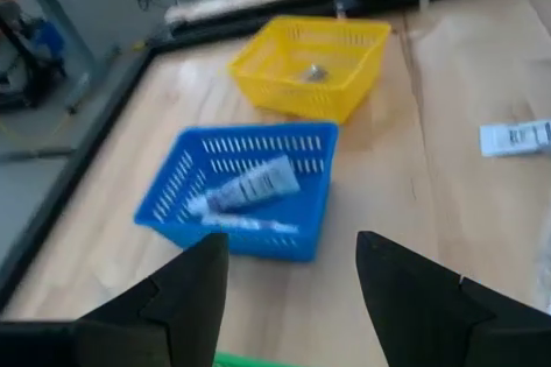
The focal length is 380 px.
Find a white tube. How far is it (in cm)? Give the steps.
Location: (266, 182)
Edges: (188, 207), (293, 172)
Apparent span = √((293 − 188)² + (207 − 172)²) = 111 px
Actual span ≈ 10.1 cm
Distance from the camera = focal length × actual span ÷ apparent span = 380 × 10.1 ÷ 111 = 34.6 cm
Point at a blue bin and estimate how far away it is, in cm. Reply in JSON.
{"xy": [214, 153], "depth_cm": 37.1}
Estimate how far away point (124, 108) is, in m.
0.545
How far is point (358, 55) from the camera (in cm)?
41.6
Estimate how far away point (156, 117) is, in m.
0.506
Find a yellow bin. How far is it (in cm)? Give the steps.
Location: (299, 46)
Edges: (240, 52), (378, 75)
Apparent span = √((378 − 240)² + (75 − 52)²) = 140 px
Actual span ≈ 15.8 cm
Distance from the camera = focal length × actual span ÷ apparent span = 380 × 15.8 ÷ 140 = 42.9 cm
